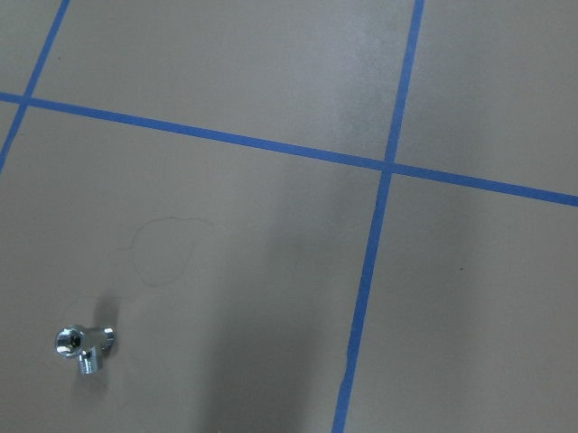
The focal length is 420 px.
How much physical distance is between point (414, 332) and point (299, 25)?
1.107 ft

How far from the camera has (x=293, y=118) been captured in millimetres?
429

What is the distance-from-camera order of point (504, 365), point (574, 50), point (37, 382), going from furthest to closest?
point (574, 50)
point (37, 382)
point (504, 365)

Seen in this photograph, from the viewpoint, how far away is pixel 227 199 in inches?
16.33

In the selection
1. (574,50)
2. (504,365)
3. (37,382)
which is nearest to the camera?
(504,365)

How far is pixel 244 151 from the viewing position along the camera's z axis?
42.5 cm

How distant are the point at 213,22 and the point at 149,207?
22.0cm

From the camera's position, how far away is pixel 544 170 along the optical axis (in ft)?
1.288

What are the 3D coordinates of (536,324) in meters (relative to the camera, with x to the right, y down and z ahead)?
(0.216, 0.096, 0.362)

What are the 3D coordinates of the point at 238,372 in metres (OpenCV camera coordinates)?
(-0.045, 0.142, 0.376)

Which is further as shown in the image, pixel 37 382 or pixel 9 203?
pixel 9 203

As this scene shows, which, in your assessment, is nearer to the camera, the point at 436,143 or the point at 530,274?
the point at 530,274

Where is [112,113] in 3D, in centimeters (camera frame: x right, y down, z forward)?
(-19.1, -11.0, 44.9)

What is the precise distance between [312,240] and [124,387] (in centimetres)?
22.0

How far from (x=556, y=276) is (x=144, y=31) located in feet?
1.608

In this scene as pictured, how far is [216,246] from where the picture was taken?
0.405 m

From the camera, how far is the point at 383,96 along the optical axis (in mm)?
426

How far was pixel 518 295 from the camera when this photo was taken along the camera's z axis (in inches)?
14.53

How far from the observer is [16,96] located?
1.527 ft

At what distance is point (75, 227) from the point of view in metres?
0.422

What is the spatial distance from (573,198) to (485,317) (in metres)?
0.139

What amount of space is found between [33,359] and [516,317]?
44.6 cm
